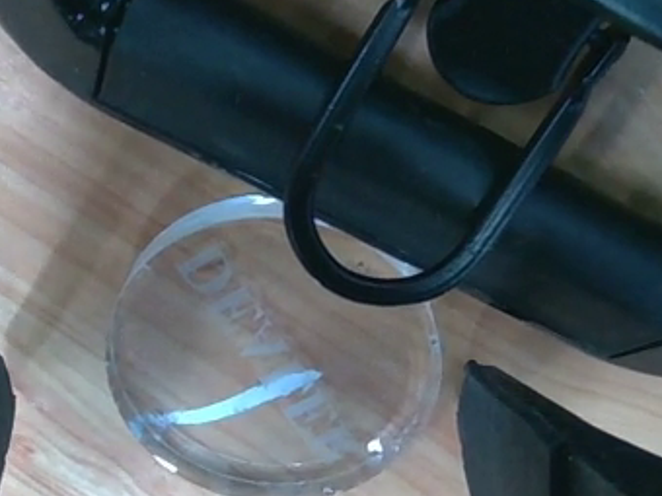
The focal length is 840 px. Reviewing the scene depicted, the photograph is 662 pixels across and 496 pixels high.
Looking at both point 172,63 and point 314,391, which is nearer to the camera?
point 172,63

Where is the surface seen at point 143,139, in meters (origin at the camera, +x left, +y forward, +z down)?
(0.031, 0.133, -0.018)

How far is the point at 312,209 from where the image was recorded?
4.54 inches

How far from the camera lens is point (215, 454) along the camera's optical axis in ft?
0.51

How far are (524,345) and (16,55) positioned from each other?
98 millimetres

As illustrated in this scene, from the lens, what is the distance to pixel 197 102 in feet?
0.35

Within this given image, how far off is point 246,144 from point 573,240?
0.151ft

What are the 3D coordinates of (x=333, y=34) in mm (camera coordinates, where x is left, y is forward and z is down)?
(0, 127, -32)

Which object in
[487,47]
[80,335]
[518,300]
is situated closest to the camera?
[487,47]

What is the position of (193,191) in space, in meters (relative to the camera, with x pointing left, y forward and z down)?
(0.023, 0.137, -0.009)

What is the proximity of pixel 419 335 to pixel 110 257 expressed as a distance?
0.06m

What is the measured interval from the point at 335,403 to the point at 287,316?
0.065 ft

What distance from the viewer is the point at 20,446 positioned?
0.520ft

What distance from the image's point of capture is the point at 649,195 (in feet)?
0.45

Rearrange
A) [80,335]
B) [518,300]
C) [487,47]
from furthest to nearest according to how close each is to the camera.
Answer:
[80,335]
[518,300]
[487,47]

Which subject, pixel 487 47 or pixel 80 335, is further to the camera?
pixel 80 335

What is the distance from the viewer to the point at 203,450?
154 mm

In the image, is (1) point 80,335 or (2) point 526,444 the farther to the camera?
(1) point 80,335

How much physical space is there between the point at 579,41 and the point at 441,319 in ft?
0.20

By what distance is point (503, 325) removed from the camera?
0.484ft

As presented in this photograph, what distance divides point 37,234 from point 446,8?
0.08 meters

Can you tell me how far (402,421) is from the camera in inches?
6.14

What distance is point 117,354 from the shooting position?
14.8 cm
